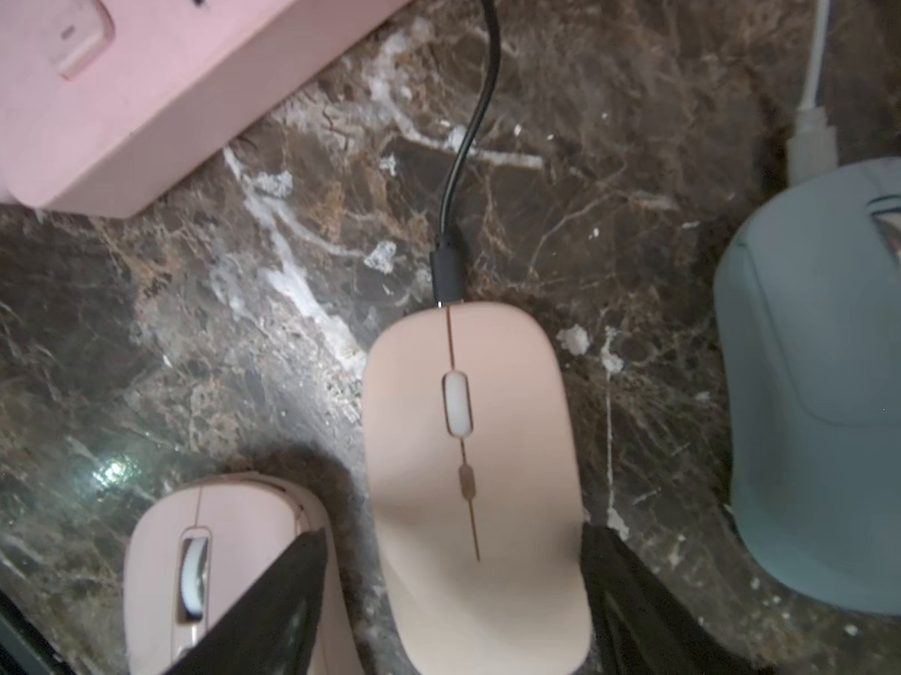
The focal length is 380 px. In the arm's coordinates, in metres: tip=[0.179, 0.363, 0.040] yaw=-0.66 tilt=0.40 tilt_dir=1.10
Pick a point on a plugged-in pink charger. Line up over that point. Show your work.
Plugged-in pink charger: pixel (101, 94)
Going straight down, the gripper lands at: (457, 541)
Gap right in the picture ≈ -0.086 m
Gap up in the picture ≈ 0.104 m
Picture right, in the arm's axes = (cos(yaw), sin(yaw)) = (cos(-0.66), sin(-0.66)) = (0.790, -0.613)
Picture up, in the arm's axes = (-sin(yaw), cos(yaw)) = (0.613, 0.790)
Move = gap right × picture right + gap up × picture up = -0.086 × (0.790, -0.613) + 0.104 × (0.613, 0.790) = (-0.004, 0.135) m
Target = tip + move = (0.179, 0.363) + (-0.004, 0.135) = (0.175, 0.498) m
Length of the move = √((-0.004)² + 0.135²) = 0.135 m
Lined up before moving (within 0.02 m)? 0.135 ≥ 0.02, so no
